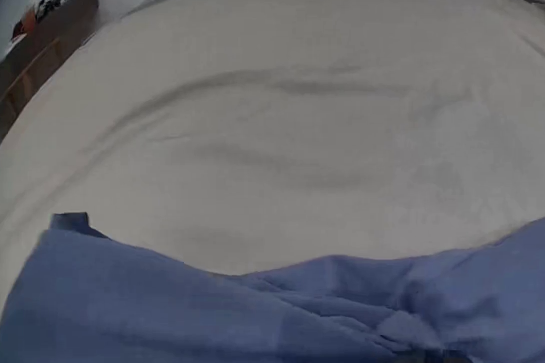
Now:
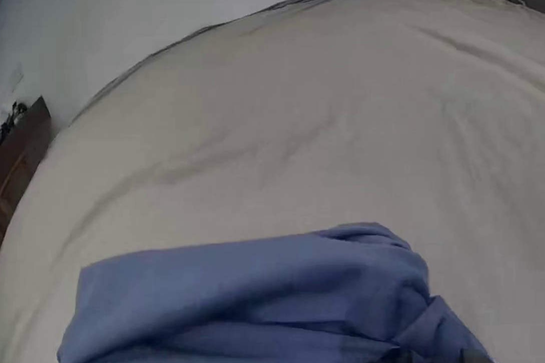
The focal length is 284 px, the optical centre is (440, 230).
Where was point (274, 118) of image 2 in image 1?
[410, 69]
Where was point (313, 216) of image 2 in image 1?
[475, 167]
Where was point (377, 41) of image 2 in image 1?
[485, 33]
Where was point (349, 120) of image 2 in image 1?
[486, 98]
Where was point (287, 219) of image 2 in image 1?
[450, 162]
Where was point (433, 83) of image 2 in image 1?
out of view
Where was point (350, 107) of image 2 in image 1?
[483, 86]
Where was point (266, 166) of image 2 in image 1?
[416, 109]
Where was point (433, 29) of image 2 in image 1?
[530, 39]
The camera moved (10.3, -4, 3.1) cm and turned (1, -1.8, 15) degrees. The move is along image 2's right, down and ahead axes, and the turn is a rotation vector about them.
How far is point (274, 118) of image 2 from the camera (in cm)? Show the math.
In image 1: (410, 69)
Lens distortion: too large to triangulate
Estimated depth ≈ 24.4 cm
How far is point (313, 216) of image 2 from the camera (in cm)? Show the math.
In image 1: (475, 167)
Lens distortion: too large to triangulate
Estimated depth ≈ 17.6 cm
